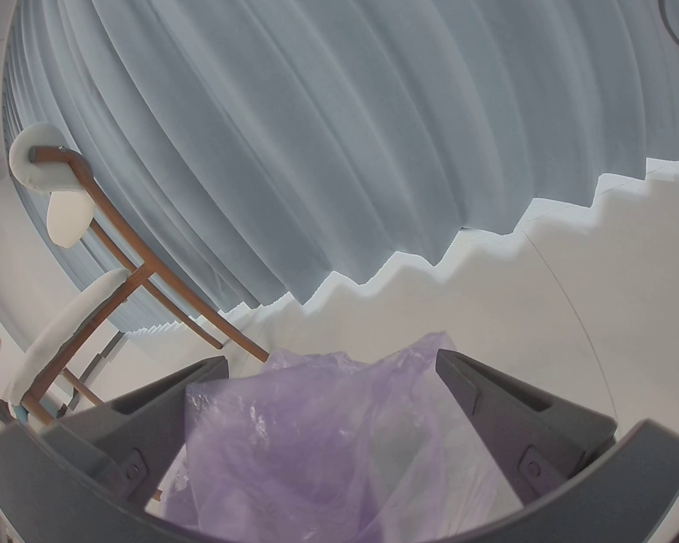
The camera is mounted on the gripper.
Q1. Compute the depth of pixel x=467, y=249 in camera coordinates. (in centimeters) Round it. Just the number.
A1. 49

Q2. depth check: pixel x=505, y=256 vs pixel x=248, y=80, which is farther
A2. pixel x=505, y=256

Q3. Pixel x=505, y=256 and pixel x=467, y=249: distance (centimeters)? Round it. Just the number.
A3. 9

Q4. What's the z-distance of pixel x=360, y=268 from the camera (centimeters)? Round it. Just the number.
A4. 58

